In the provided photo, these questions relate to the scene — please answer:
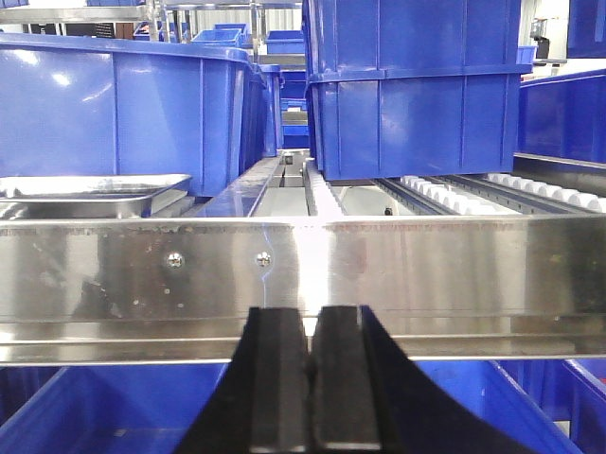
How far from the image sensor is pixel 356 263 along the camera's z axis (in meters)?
0.293

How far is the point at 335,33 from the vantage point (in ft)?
2.374

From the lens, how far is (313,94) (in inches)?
31.00

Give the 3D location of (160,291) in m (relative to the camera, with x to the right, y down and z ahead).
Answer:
(-0.089, 0.050, 0.296)

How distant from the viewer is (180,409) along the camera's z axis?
3.122 ft

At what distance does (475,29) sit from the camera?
0.719 metres

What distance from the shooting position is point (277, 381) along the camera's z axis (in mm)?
87

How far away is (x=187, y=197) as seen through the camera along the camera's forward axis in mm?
545

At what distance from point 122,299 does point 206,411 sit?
239 millimetres

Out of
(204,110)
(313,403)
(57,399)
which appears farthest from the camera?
(57,399)

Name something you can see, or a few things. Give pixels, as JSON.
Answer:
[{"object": "silver tray", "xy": [91, 195]}, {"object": "roller tracks", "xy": [473, 195]}]

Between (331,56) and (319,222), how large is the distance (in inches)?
20.24

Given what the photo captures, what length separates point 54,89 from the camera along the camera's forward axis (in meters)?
0.531

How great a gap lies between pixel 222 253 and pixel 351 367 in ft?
0.688

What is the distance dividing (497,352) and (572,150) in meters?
0.704

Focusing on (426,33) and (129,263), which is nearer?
(129,263)

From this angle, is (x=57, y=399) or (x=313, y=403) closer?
(x=313, y=403)

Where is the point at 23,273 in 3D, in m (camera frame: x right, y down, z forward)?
(-0.174, 0.039, 0.295)
